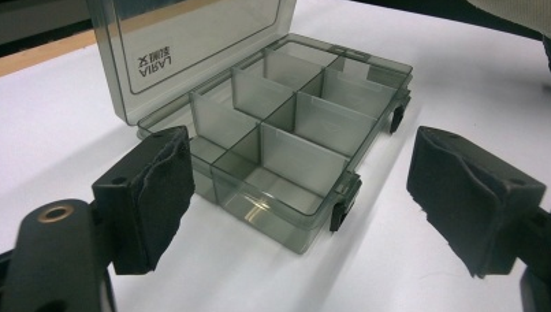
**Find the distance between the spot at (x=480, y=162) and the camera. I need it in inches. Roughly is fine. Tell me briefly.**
3 in, roughly.

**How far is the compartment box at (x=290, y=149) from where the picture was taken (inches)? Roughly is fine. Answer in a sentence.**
It's 8 in away.

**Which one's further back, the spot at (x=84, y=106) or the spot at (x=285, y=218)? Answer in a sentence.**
It would be the spot at (x=84, y=106).

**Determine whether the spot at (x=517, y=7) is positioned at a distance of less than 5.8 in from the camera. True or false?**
false

